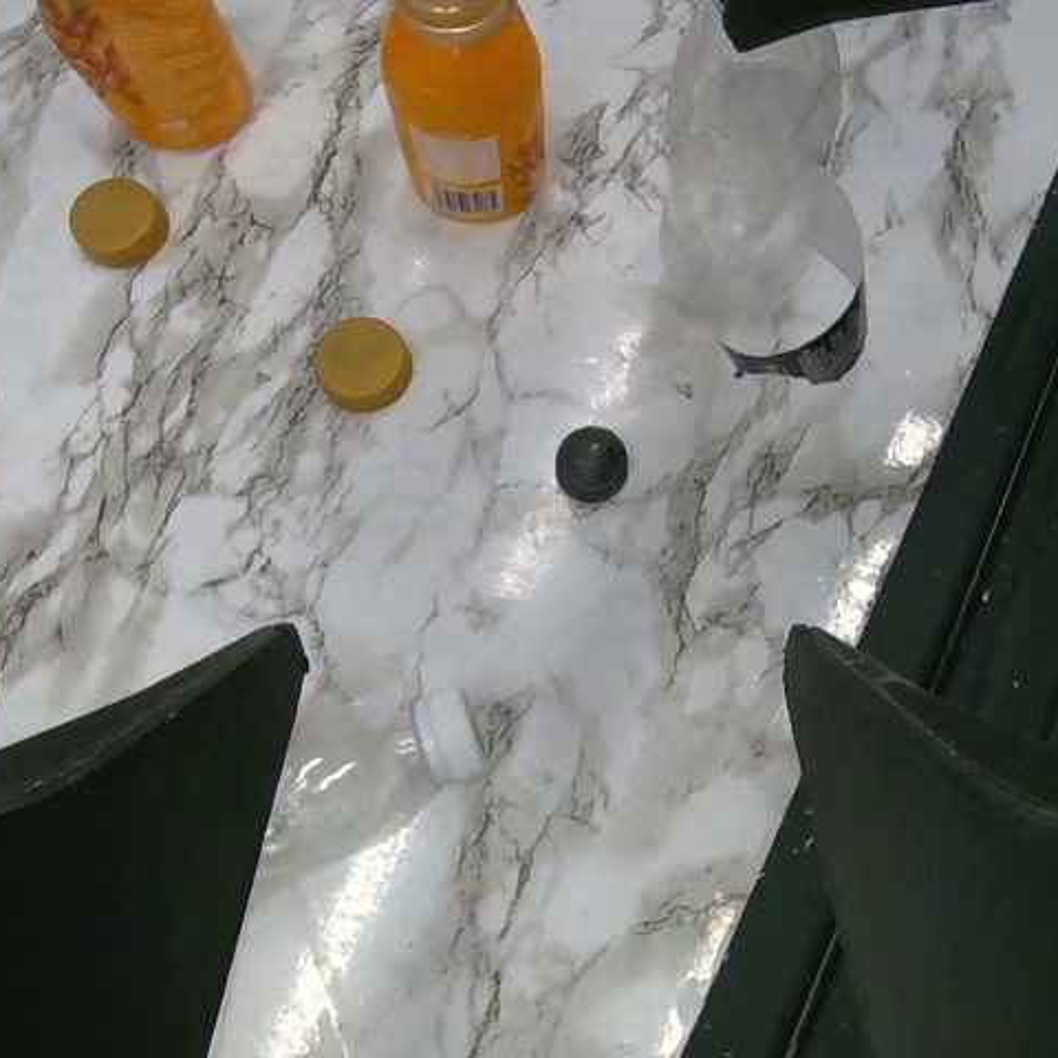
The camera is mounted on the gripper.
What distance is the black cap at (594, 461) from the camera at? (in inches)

The camera is 13.8 in from the black cap at (594, 461).

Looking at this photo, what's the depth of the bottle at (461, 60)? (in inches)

I'd estimate 12.2 in.

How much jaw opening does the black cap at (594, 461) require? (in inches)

Best guess: 1.1 in.

